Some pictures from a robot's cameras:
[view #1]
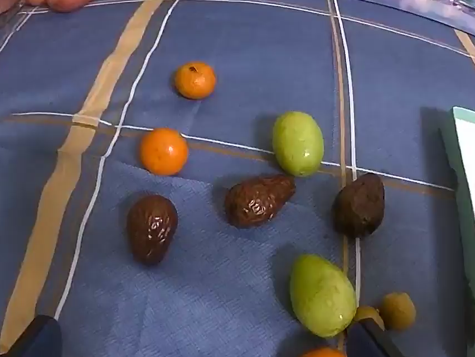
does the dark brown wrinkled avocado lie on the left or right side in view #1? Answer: Left
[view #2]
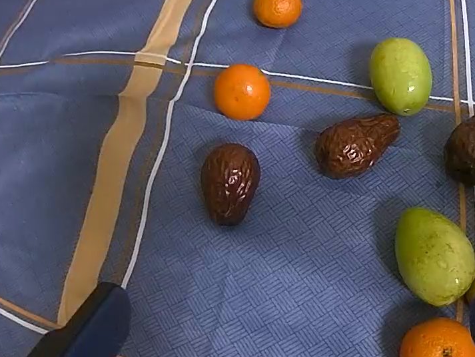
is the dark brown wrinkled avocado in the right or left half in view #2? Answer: Right
